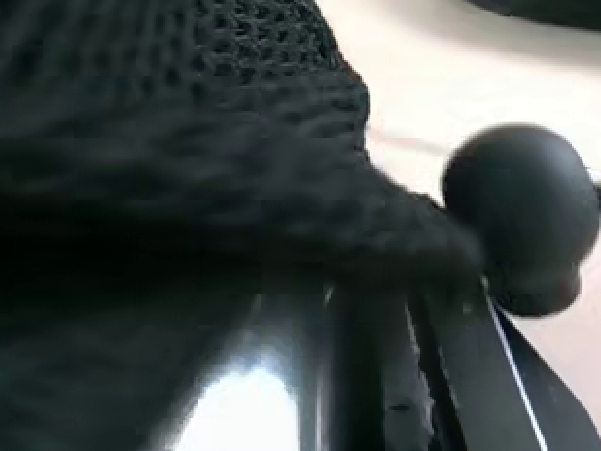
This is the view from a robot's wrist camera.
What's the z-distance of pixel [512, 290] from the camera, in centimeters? About 8.4 cm from the camera.
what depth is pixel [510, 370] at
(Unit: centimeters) 7.1 cm, roughly.
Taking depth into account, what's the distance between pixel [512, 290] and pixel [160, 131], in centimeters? That's roughly 4.4 cm.
